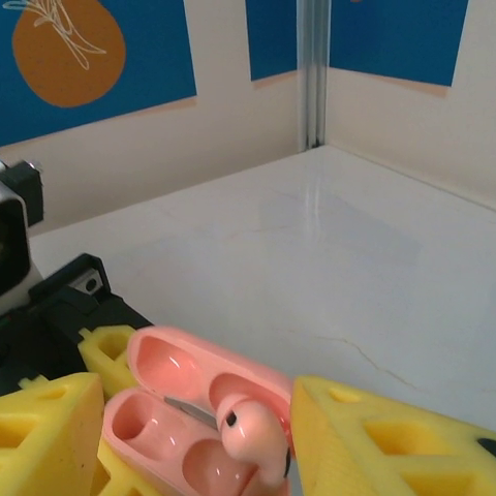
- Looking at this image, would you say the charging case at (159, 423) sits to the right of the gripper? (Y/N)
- N
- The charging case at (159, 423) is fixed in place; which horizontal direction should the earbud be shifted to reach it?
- left
